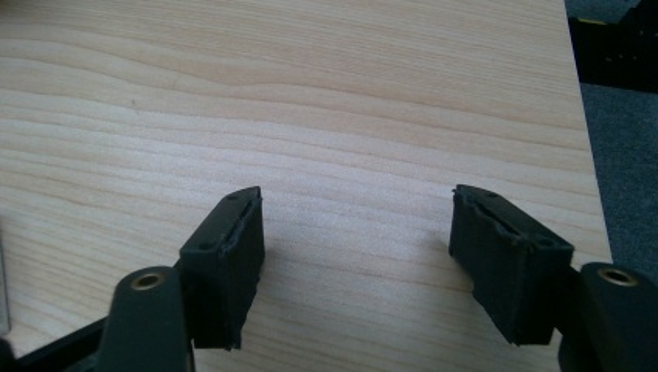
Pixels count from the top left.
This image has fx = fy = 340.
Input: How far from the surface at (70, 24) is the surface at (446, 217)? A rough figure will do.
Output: 8 inches.
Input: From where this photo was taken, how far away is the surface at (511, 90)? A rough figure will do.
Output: 6 inches.
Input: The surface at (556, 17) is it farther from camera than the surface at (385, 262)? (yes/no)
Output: Yes.
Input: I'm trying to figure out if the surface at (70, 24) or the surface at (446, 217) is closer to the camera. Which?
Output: The surface at (446, 217).
